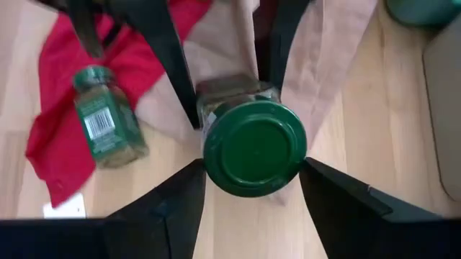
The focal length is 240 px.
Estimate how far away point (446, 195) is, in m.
0.230
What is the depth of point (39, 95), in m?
0.296
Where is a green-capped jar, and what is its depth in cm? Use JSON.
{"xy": [253, 133], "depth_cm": 9.3}
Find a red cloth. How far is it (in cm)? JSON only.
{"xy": [58, 154], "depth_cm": 27.1}
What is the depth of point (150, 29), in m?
0.113
